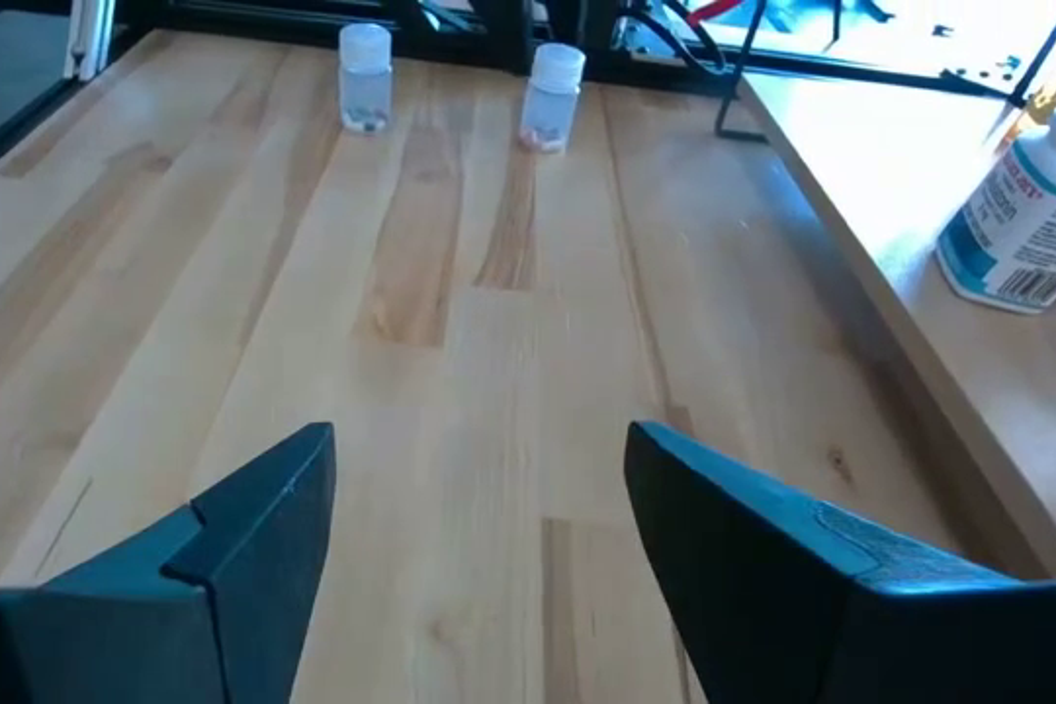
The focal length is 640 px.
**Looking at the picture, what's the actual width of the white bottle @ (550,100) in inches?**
About 1.3 inches across.

